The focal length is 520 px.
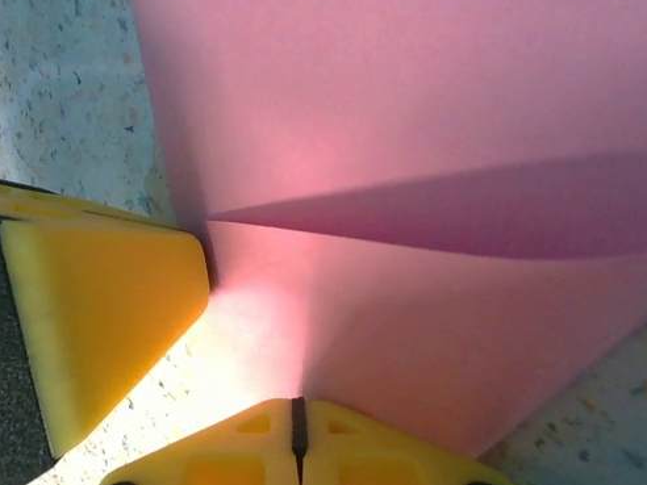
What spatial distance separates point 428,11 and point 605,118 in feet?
0.08

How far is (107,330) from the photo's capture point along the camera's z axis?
0.08 m

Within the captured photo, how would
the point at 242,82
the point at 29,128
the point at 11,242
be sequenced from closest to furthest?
1. the point at 11,242
2. the point at 242,82
3. the point at 29,128

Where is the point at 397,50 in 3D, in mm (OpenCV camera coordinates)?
(10, -25, 67)

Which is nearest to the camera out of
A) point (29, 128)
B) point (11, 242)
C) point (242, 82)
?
point (11, 242)

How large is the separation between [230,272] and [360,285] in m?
0.03

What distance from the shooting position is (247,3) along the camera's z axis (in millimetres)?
80

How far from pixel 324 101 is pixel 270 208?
0.02 metres

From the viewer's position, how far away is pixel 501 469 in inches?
2.90

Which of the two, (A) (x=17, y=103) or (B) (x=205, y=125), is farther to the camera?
(A) (x=17, y=103)

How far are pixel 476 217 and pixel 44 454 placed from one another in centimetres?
6.7

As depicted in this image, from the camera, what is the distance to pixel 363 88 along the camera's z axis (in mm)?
71

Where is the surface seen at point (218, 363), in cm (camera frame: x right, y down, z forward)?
(-2.2, 2.6, 10.8)

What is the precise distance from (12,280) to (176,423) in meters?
0.07

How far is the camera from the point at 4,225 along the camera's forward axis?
6.3 cm

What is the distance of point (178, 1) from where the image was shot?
3.50 inches

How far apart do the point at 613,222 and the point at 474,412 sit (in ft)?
0.11

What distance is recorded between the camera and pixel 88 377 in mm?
73

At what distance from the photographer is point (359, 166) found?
74 millimetres

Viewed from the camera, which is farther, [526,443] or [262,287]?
[262,287]

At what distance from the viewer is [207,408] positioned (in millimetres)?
115

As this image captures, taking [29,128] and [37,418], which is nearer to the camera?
[37,418]

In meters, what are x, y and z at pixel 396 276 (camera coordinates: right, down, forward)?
(0.010, 0.005, 0.076)
